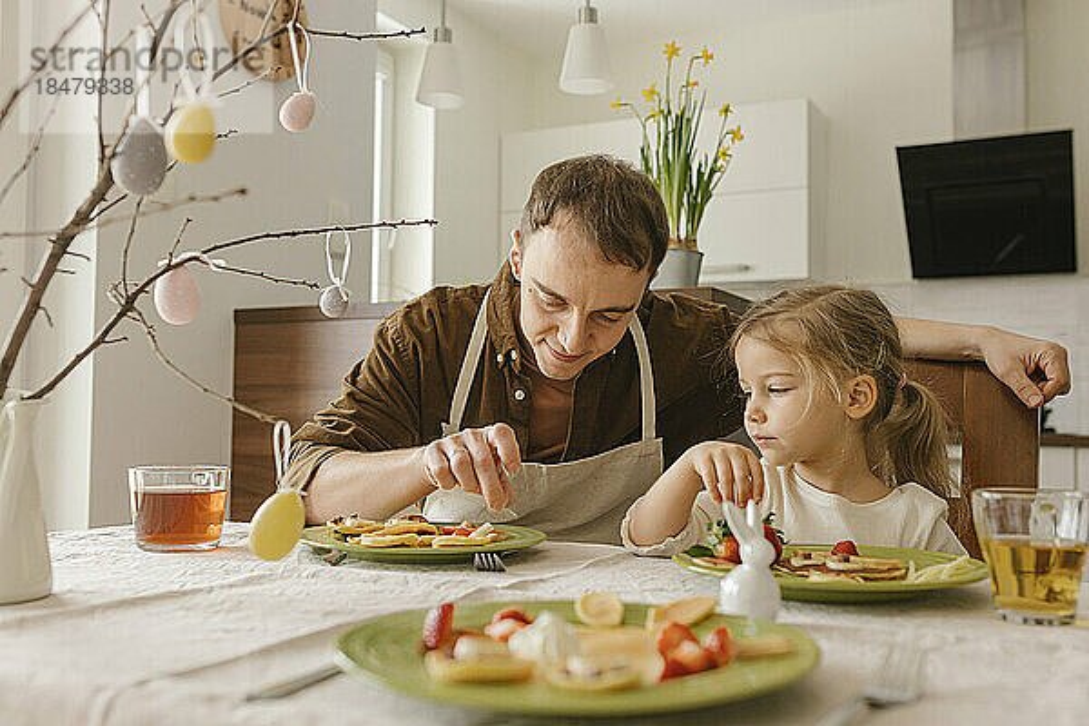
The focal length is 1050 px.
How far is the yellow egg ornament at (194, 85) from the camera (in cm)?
65.4
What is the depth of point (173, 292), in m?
0.86
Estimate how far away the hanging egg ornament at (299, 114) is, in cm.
87.3
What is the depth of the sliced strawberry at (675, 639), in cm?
58.5
